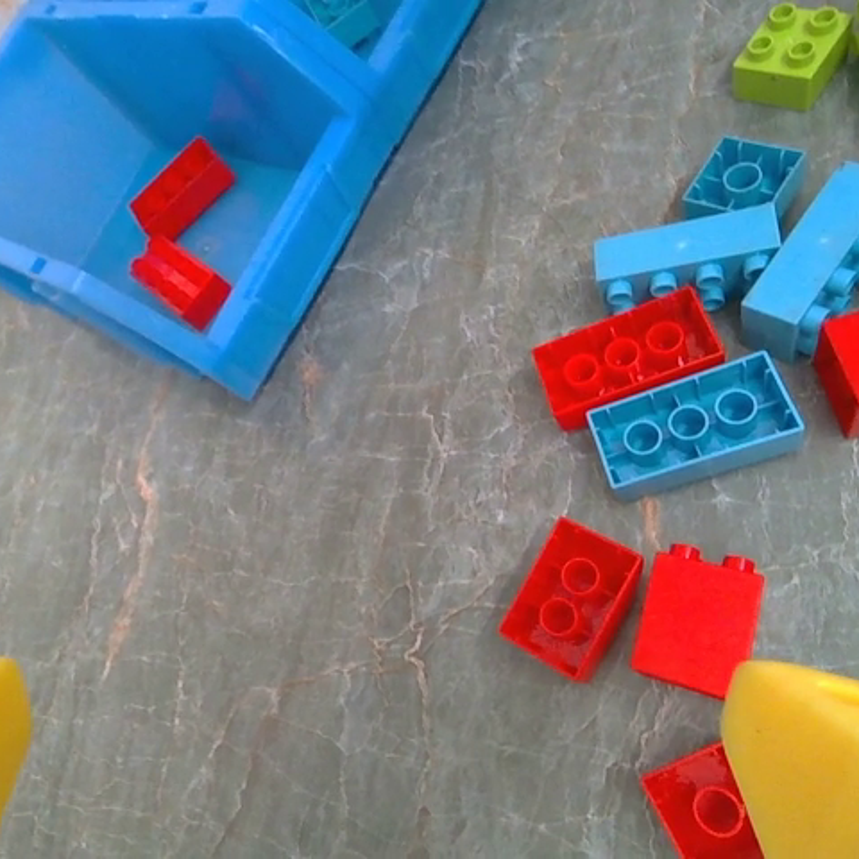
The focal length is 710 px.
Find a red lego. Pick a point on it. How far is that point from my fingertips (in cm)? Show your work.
Where the fingertips would meet: pixel (374, 691), depth ≈ 9.4 cm
Red lego: pixel (571, 607), depth ≈ 24.2 cm
Ahead = object depth - fingertip depth = 24.2 - 9.4 = 14.8 cm
Right of the fingertips ≈ 7.0 cm
Down from the fingertips ≈ 2.6 cm
Total distance = √(ahead² + right² + down²) = √(14.8² + 7.0² + 2.6²) = 16.6 cm
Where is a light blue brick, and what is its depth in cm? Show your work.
Location: (705, 425)
Edge pixels: (681, 380), (713, 475)
Size in the image = √((713 - 681)² + (475 - 380)²) = 100 px
True size ≈ 3.5 cm
Depth = focal length · true size / size in the image = 710 · 3.5 / 100 = 24.9 cm
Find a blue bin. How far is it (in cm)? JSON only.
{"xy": [90, 93], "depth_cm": 45.1}
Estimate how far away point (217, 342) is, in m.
0.32
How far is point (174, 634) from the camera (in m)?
0.34
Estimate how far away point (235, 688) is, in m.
0.32
